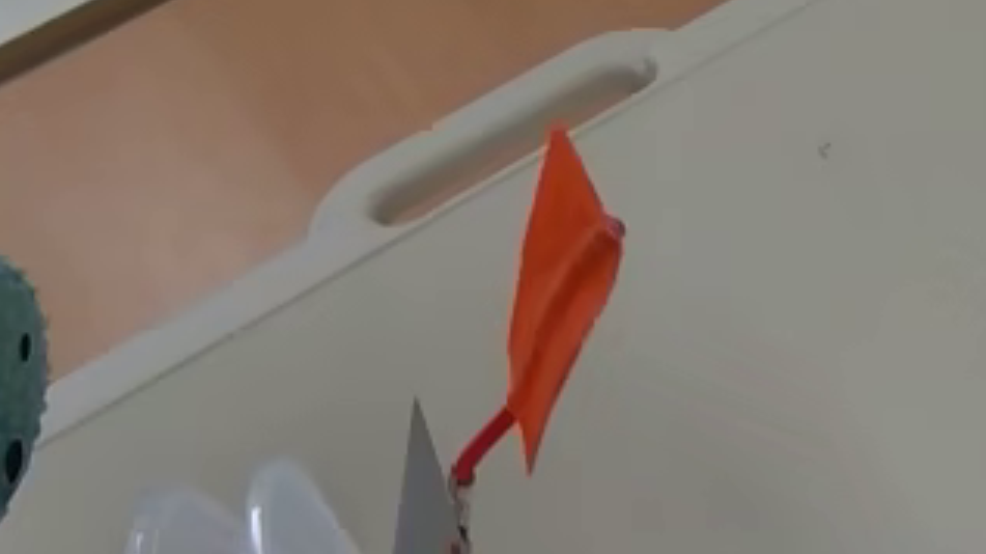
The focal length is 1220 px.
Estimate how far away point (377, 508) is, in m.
0.310
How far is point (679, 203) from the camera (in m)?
0.357
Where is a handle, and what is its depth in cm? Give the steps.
Position in the image: (477, 141)
Endpoints: (309, 238), (666, 34)
Size in the image = sqrt((666 - 309)^2 + (238 - 34)^2) = 411 px
True size ≈ 13.4 cm
Distance from the camera = focal length * true size / size in the image = 1220 * 13.4 / 411 = 39.8 cm
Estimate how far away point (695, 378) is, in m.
0.322
